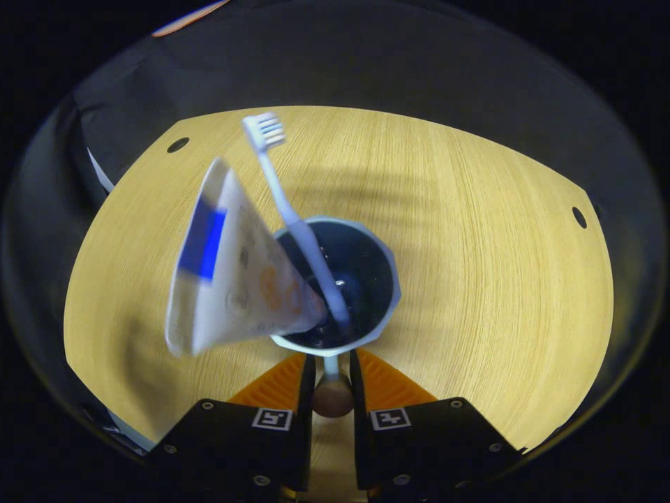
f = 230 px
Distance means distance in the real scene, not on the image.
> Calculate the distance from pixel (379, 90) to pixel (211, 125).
32.3 cm
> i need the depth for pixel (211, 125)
33.0 cm
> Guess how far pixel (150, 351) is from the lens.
17.8 cm
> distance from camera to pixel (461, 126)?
27.6 cm
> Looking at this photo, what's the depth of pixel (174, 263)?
22.1 cm
